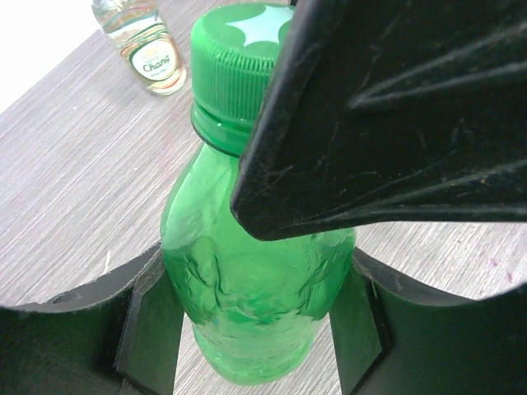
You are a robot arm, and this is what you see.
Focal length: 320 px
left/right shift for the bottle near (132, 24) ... 0.129 m to the left.
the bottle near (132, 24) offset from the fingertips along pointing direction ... 0.269 m.
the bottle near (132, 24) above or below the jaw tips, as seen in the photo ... Above.
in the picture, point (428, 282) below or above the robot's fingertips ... Below.
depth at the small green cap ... 0.056 m.
